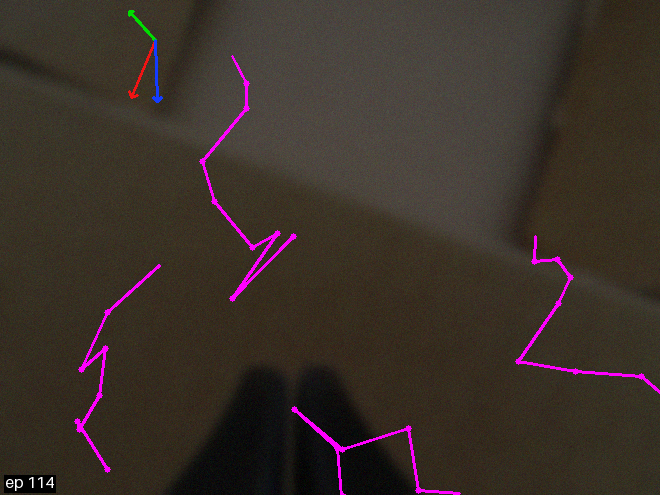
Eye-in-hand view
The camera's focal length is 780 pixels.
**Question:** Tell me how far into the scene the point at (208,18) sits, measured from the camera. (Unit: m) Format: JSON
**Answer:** {"estimate_m": 0.347}

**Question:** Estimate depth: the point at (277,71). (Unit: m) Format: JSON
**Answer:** {"estimate_m": 0.347}

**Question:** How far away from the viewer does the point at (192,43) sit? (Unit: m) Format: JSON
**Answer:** {"estimate_m": 0.346}

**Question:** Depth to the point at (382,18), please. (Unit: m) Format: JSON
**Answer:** {"estimate_m": 0.351}

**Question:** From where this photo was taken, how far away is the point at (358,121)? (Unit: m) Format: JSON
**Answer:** {"estimate_m": 0.347}

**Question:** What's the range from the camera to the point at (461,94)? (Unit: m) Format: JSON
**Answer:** {"estimate_m": 0.350}

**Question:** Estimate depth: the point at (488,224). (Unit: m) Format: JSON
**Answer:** {"estimate_m": 0.347}

